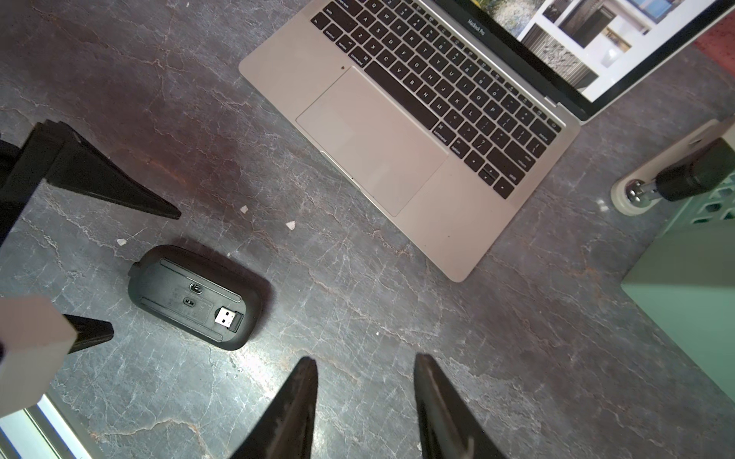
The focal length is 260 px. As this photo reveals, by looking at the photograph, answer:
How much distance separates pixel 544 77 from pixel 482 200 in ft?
0.476

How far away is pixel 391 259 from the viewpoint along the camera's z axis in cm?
25.2

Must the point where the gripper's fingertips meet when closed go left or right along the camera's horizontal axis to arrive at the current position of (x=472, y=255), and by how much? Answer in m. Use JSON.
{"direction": "right", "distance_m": 0.103}

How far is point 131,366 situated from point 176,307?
7.5 cm

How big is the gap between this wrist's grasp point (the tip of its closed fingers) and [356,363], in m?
0.155

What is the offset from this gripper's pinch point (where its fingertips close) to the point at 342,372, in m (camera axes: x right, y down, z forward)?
(-0.020, 0.075, 0.138)

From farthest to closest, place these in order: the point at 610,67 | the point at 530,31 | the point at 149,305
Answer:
1. the point at 530,31
2. the point at 610,67
3. the point at 149,305

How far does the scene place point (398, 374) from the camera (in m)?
0.234

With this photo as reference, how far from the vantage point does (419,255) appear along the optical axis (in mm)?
254

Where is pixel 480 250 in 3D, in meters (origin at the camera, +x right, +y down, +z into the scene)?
(0.112, 0.024, 0.247)

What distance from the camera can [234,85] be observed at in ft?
0.904

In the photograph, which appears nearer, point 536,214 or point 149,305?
point 149,305

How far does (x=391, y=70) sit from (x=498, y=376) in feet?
0.997

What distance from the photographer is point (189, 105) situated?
27.0 cm

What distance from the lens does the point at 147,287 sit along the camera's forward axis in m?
0.212

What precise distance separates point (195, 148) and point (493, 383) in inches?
14.11

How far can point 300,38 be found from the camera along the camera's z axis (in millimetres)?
279

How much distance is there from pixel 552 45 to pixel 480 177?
142 mm

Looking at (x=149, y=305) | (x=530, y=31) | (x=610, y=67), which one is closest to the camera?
(x=149, y=305)

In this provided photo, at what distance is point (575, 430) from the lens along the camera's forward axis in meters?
0.232

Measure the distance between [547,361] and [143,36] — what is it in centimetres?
52.1

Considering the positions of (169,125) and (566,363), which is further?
(169,125)

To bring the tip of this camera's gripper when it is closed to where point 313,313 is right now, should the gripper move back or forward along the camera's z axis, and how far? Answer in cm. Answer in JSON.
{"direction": "forward", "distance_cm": 14.5}

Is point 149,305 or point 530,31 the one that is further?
point 530,31

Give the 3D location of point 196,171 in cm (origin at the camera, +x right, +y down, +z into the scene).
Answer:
(-16.7, -4.9, 25.8)

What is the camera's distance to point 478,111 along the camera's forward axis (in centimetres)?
27.2

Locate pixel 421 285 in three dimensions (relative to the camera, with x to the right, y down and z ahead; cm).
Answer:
(5.6, 5.5, 24.9)
